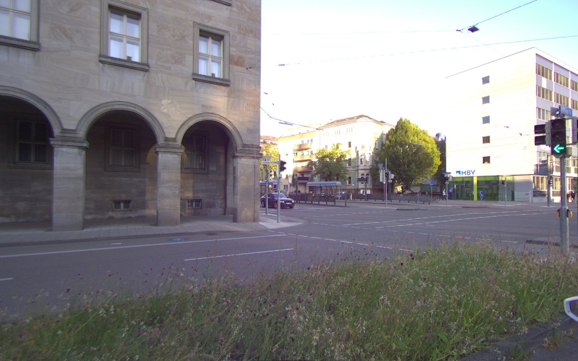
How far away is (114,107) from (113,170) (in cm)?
422

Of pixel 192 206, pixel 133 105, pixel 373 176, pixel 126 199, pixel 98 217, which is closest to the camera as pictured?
pixel 133 105

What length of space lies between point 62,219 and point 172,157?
15.1ft

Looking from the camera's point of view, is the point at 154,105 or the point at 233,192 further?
the point at 233,192

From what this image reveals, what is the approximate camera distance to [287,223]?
14830 millimetres

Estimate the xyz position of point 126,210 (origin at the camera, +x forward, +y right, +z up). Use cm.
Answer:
(1527, -846, -136)

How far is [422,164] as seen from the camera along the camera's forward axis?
197 feet

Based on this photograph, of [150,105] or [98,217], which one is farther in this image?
[98,217]

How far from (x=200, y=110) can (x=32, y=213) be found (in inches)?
344

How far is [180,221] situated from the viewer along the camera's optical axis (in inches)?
540

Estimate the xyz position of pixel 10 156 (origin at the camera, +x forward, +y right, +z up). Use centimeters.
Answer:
(1307, -1240, 109)

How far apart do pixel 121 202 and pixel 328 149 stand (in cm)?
5201

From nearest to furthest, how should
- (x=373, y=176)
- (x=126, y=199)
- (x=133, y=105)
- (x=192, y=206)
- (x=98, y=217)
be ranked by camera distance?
(x=133, y=105) < (x=98, y=217) < (x=126, y=199) < (x=192, y=206) < (x=373, y=176)

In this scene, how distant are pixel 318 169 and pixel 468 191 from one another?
2819cm

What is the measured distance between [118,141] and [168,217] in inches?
218

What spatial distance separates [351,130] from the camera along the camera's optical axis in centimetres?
6503

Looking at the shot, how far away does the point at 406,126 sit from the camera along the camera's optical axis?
57.1 metres

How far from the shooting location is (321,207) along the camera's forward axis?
86.4 feet

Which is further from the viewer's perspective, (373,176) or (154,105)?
(373,176)

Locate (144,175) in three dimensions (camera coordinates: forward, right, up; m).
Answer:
(15.73, -7.80, 0.39)

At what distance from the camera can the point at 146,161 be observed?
51.8 ft

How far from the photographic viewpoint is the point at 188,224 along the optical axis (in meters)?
12.9

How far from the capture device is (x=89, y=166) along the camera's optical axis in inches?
571
